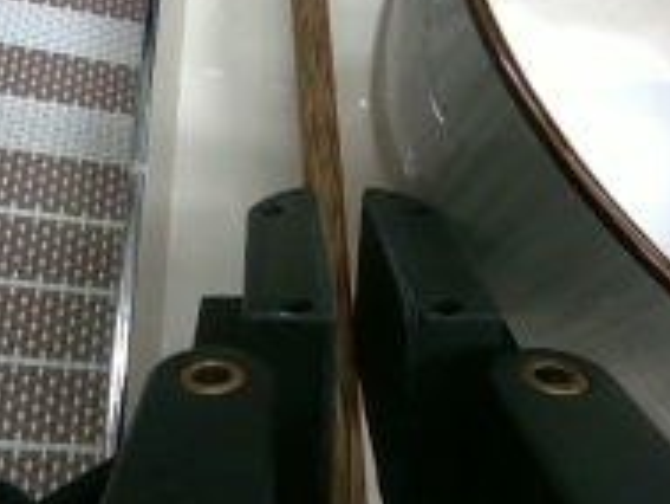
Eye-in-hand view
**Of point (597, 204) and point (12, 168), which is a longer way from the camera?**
Point (12, 168)

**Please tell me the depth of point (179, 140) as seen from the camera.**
13.8 cm

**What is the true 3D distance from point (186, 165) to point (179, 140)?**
0.5 cm

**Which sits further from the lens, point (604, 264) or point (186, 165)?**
Point (186, 165)

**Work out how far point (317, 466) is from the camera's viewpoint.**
8.1 cm

